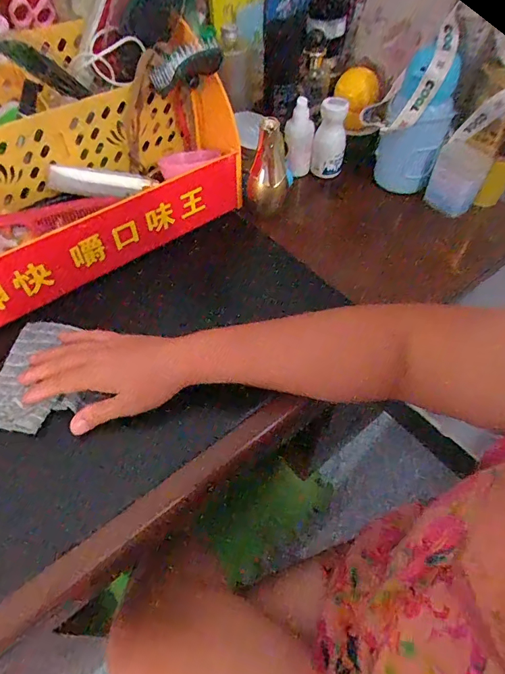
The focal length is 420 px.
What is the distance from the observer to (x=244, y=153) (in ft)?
1.906

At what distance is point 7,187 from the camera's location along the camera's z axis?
1.630 ft

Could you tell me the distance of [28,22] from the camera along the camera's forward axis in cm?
48.7

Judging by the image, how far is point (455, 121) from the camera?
1.871 ft

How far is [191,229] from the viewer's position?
1.917 feet

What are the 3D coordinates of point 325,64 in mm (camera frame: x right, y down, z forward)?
(111, -418, 641)

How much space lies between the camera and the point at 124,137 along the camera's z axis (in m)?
0.545

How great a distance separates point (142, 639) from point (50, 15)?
708mm

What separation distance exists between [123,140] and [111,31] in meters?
0.115

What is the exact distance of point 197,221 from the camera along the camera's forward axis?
0.586 m

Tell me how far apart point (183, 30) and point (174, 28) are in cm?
1.5

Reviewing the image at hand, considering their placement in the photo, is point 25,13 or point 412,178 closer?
point 25,13

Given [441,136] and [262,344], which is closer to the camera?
[262,344]

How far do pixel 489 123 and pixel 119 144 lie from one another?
18.77 inches

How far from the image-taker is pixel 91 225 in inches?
19.84

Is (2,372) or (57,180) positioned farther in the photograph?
(57,180)

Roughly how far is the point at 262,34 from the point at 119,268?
1.419 ft

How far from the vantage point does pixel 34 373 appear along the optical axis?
445 mm

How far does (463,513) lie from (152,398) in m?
0.290

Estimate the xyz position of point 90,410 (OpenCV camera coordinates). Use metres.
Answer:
(-0.163, 0.074, 0.419)

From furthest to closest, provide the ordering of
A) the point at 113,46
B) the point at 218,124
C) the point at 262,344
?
the point at 218,124 → the point at 113,46 → the point at 262,344

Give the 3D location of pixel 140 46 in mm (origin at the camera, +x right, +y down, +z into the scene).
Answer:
(-133, -344, 495)

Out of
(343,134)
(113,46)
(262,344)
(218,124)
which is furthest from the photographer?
(343,134)
